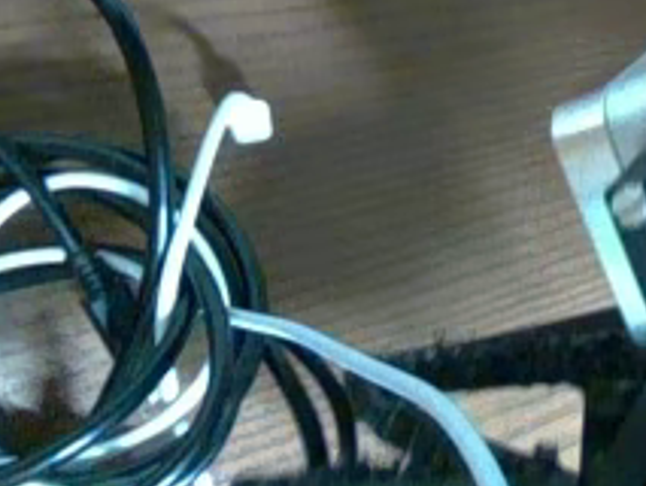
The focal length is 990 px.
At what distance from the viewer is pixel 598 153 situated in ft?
0.43

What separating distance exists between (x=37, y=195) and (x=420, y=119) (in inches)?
4.64

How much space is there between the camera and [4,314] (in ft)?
0.79

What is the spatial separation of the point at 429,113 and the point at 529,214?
4.7 centimetres

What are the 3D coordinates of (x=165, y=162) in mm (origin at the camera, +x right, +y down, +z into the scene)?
(-30, -16, 208)

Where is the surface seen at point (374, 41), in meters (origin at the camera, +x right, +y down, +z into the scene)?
(0.016, -0.057, 0.283)

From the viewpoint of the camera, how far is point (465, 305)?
11.67 inches

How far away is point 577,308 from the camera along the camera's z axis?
0.32 meters

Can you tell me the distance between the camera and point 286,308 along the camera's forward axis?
27.0cm

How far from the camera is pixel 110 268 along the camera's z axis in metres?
0.22

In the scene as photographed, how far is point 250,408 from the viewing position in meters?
0.27

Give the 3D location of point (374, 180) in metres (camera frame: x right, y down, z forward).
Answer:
(0.016, -0.017, 0.282)

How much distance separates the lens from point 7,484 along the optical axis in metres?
0.20

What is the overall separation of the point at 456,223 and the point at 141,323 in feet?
0.38

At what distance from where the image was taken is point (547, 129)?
12.25 inches
